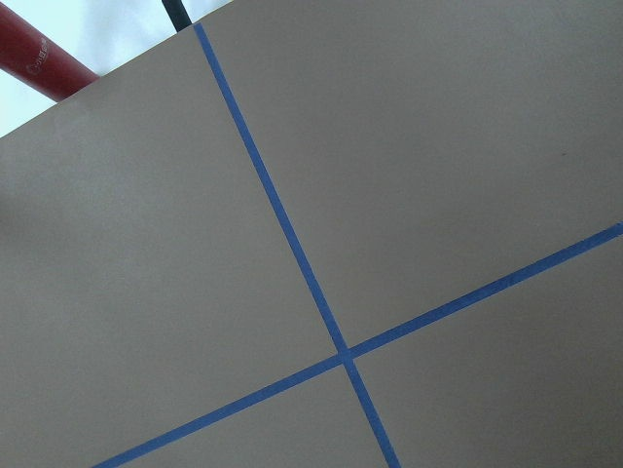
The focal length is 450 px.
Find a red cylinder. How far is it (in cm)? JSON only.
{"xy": [43, 63], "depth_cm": 54.2}
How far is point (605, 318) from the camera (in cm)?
38.2
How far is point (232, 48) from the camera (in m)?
0.493
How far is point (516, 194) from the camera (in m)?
0.412
